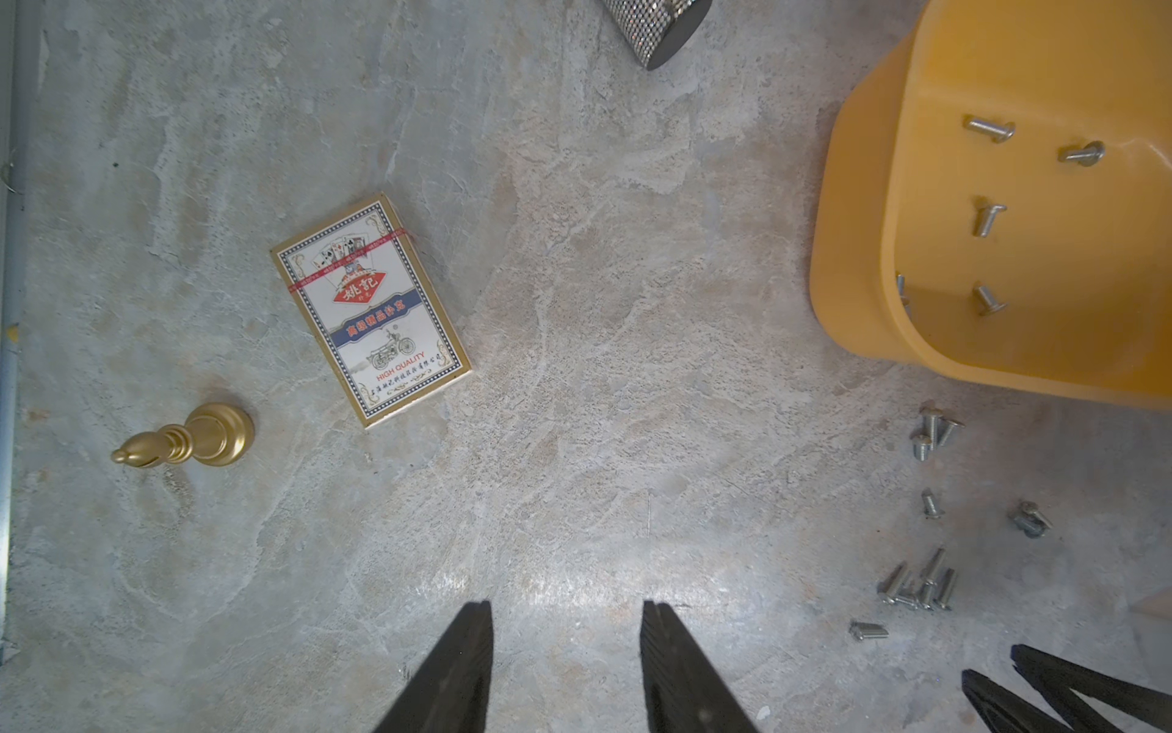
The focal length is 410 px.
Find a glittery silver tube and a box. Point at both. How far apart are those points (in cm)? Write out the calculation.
Glittery silver tube: pixel (657, 24), depth: about 18.1 cm
Box: pixel (351, 270), depth: about 18.7 cm
Difference across the image: about 17.1 cm
Depth difference = 18.7 - 18.1 = 0.6 cm
Straight-line distance = sqrt(difference across the image^2 + depth difference^2) = sqrt(17.1^2 + 0.6^2) = 17.1 cm
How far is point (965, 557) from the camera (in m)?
0.24
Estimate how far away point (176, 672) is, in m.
0.21
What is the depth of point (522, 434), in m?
0.22
